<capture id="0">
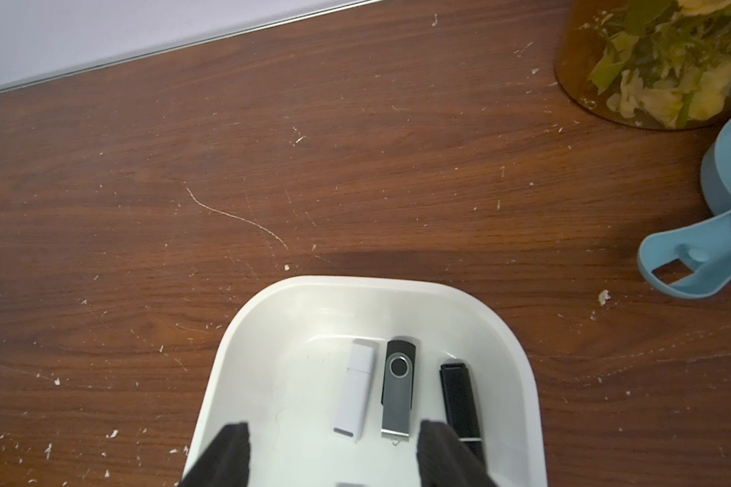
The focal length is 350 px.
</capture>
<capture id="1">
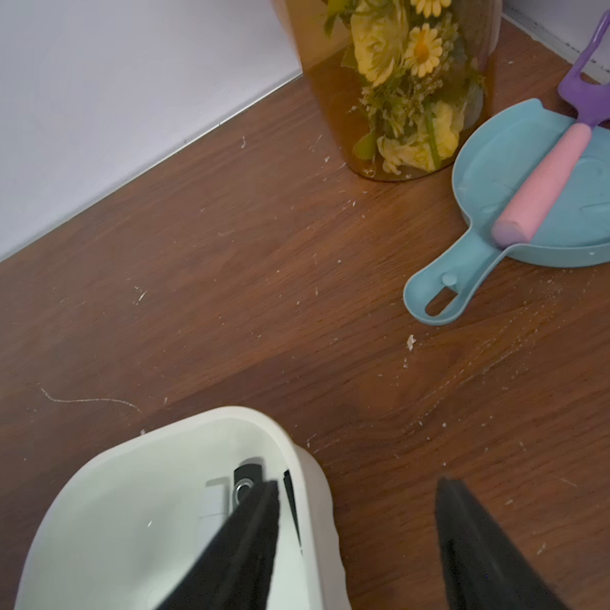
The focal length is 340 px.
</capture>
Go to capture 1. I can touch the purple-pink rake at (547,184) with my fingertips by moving five inches right, two inches up and seven inches forward.
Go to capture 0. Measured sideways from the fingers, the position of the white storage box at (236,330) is two inches left.
